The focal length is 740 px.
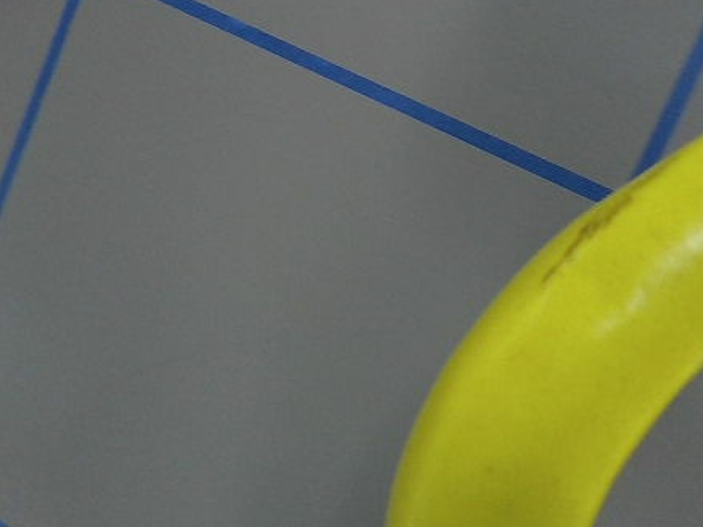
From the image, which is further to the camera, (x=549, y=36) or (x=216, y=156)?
(x=216, y=156)

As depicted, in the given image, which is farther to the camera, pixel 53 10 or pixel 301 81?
pixel 53 10

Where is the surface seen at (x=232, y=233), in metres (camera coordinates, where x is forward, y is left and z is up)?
(0.494, 0.077, 0.020)

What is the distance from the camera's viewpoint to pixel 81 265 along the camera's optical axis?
538 millimetres

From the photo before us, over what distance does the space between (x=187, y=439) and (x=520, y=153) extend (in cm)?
28.9

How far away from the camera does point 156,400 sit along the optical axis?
0.520m

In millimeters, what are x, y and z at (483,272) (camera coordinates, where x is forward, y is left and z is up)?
(434, -78, -5)

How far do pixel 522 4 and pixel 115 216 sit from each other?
307mm

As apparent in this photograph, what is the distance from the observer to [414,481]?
0.378 feet

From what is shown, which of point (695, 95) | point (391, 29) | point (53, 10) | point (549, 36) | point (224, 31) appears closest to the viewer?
point (695, 95)

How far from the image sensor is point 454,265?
44.0 cm

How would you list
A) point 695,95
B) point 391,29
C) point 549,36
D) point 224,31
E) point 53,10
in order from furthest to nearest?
1. point 53,10
2. point 224,31
3. point 391,29
4. point 549,36
5. point 695,95

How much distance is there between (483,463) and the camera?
0.352ft

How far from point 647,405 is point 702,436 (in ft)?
1.099

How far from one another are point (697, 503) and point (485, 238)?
0.609ft

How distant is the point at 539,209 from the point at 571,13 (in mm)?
113

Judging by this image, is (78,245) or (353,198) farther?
(78,245)

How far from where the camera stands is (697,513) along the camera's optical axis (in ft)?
1.305

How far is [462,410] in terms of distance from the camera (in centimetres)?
11.0

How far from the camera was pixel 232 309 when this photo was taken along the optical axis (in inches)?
19.53

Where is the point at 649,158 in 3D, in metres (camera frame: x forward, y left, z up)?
(0.396, -0.164, 0.058)

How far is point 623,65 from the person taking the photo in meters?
0.399

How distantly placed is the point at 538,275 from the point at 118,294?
0.459m
